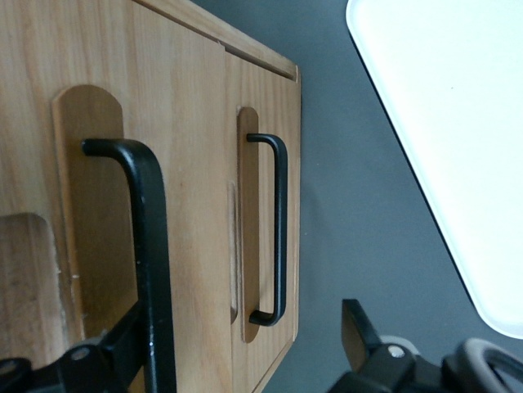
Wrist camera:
Operator question: how far should I jog the arm left/right and up/down to center on the black handle at pixel 139,163 (cm)?
=> left 3.9 and up 7.0
I'd like the distance from the camera to the black handle at pixel 139,163. In cm, please.
=> 12.1
